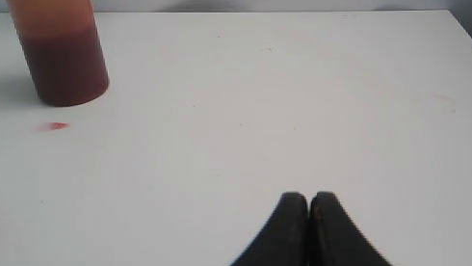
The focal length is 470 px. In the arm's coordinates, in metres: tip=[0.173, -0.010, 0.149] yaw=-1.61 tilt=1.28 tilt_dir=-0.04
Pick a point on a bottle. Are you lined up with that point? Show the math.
Bottle: pixel (54, 16)
Going straight down, the gripper lands: below the picture
Gap right in the picture: about -0.205 m
Gap up in the picture: about 0.294 m
Picture right, in the arm's axes = (cos(yaw), sin(yaw)) = (cos(-1.61), sin(-1.61)) = (-0.039, -0.999)
Picture up, in the arm's axes = (-sin(yaw), cos(yaw)) = (0.999, -0.039)
Move = gap right * picture right + gap up * picture up = -0.205 * (-0.039, -0.999) + 0.294 * (0.999, -0.039) = (0.302, 0.193) m
Goal = tip + move = (0.173, -0.010) + (0.302, 0.193) = (0.475, 0.183) m
Length of the move = sqrt(0.302^2 + 0.193^2) = 0.358 m
Lined up (within 0.02 m)? 0.358 >= 0.02, so no
